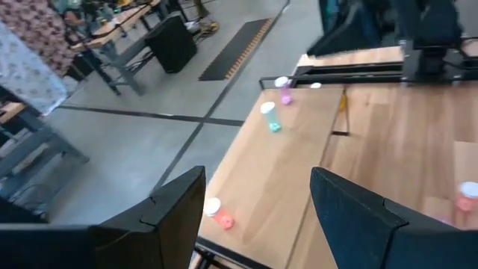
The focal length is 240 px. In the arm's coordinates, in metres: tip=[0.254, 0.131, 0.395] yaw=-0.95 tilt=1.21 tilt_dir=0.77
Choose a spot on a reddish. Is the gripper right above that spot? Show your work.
Reddish: pixel (219, 214)
Going straight down, the gripper lands: below the image
Error right in the image ≈ -0.131 m
Error up in the image ≈ 0.124 m
Image right, in the arm's axes = (cos(yaw), sin(yaw)) = (cos(-0.95), sin(-0.95)) = (0.582, -0.813)
Image up, in the arm's axes = (-sin(yaw), cos(yaw)) = (0.813, 0.582)
Move = error right × image right + error up × image up = -0.131 × (0.582, -0.813) + 0.124 × (0.813, 0.582) = (0.025, 0.179) m
New position = tip + move = (0.254, 0.131) + (0.025, 0.179) = (0.279, 0.310) m
Length of the move = √(0.025² + 0.179²) = 0.181 m
Lined up (within 0.02 m)? 0.181 ≥ 0.02, so no
